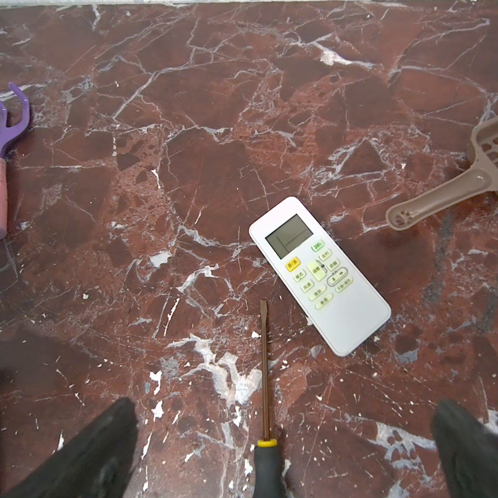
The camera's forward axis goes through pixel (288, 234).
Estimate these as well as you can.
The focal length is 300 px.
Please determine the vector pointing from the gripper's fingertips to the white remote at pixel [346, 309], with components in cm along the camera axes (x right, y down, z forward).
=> (5.2, -0.1, 13.9)
